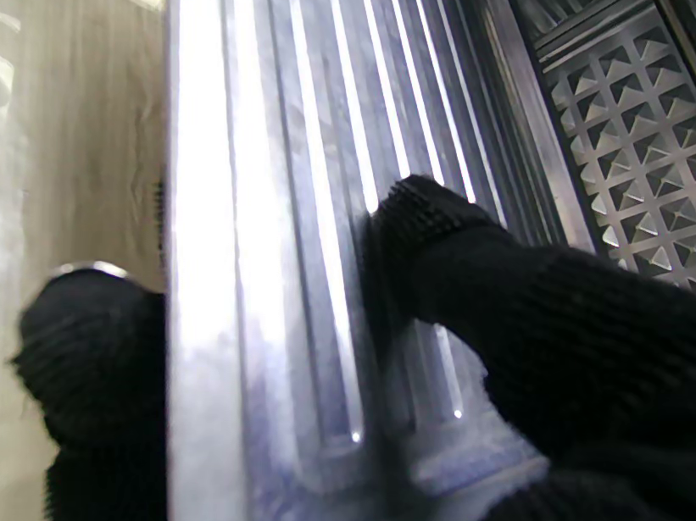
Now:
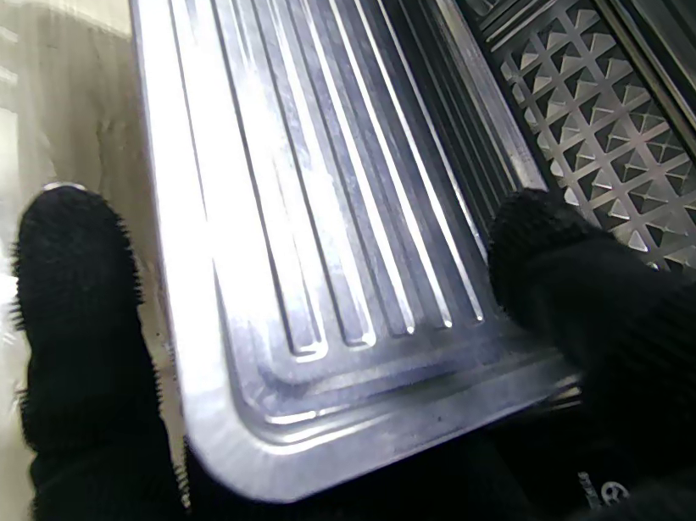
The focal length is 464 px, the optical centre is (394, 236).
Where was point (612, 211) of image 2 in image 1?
[653, 259]
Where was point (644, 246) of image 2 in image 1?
hidden
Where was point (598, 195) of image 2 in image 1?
[640, 239]
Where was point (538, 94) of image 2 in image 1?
[590, 123]
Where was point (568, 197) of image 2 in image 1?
[607, 237]
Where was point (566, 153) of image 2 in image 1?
[612, 190]
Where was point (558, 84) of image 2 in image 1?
[613, 116]
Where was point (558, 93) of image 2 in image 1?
[612, 126]
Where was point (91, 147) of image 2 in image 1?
[129, 136]
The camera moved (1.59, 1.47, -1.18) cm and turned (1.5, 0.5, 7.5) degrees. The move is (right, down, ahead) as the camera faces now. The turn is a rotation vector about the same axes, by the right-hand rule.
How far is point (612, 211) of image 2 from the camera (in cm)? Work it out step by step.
Same point in image 1: (653, 259)
Lens distortion: small
With the camera's turn undone = (653, 259) rotated by (-1.5, -0.5, -7.5) degrees = (649, 237)
Parallax in x = 649 − 612 = 37 px
Pixels from centre = 649 − 394 = 255 px
Depth = (focal length × move right − pixels from centre × move ahead) / parallax = (464 × 1.59 − 255 × (-1.18)) / 37 = (737.76 − (-300.9)) / 37 = 1038.66 / 37 = 28.1 cm
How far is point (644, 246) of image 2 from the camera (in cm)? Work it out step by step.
Same point in image 1: hidden, so can't triangulate
Depth ≈ 25.9 cm
